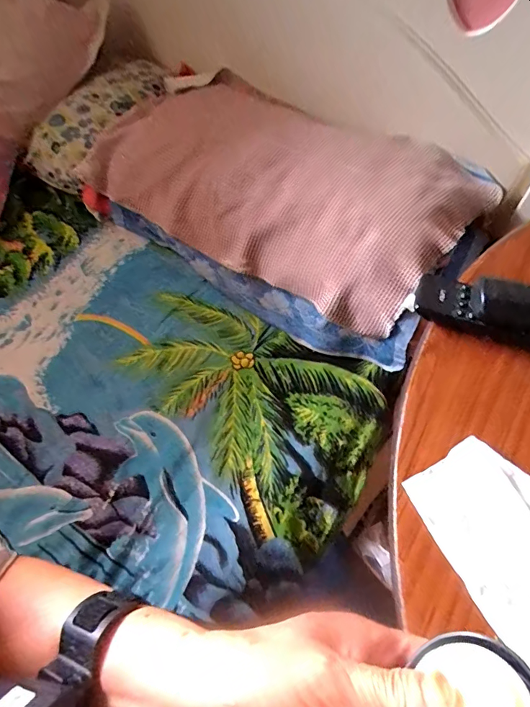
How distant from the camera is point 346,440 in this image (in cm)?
62.2

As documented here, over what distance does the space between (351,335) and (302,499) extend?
0.855 feet

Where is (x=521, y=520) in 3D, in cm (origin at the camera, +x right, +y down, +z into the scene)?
(19.1, 12.4, 30.5)

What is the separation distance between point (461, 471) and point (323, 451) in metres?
0.303

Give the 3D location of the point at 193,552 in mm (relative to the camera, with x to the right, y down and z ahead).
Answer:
(-99, 276, 569)

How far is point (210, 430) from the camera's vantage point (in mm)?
645

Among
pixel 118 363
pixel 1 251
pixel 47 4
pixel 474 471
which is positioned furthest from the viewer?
pixel 1 251

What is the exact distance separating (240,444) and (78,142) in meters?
0.600

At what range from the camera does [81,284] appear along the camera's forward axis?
2.497ft

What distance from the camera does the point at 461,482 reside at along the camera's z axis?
323 mm

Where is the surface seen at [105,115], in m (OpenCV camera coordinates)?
(-0.281, -0.419, 0.723)

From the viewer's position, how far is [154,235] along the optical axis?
2.511 feet

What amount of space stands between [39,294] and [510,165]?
89.3 cm

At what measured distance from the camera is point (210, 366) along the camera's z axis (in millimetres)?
699

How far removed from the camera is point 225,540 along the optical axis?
57.1cm

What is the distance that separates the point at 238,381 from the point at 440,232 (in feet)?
1.269

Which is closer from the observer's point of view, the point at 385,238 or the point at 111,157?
the point at 385,238

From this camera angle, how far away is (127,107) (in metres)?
0.749

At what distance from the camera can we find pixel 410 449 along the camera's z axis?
13.48 inches

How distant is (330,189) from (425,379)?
1.333ft

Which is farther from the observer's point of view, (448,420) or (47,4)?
(47,4)

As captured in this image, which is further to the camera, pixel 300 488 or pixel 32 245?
pixel 32 245

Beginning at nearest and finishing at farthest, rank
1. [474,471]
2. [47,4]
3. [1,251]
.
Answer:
[474,471] → [47,4] → [1,251]
